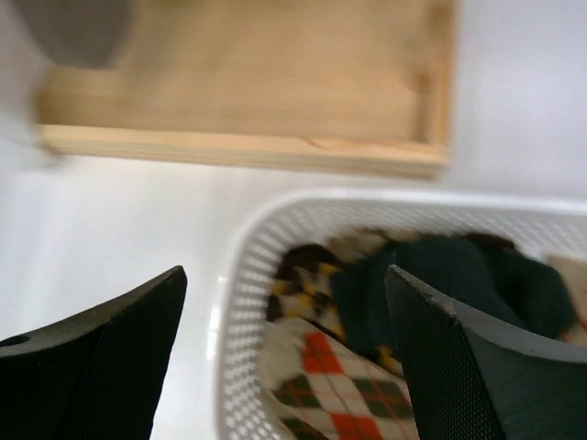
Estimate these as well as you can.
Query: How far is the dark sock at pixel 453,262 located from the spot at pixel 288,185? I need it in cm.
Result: 18.0
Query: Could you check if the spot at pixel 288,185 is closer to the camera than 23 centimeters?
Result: no
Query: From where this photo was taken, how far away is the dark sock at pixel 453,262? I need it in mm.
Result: 271
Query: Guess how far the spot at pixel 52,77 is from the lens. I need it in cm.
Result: 46.6
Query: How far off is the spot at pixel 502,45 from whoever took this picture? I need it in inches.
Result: 14.4
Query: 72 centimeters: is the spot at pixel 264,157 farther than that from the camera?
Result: no
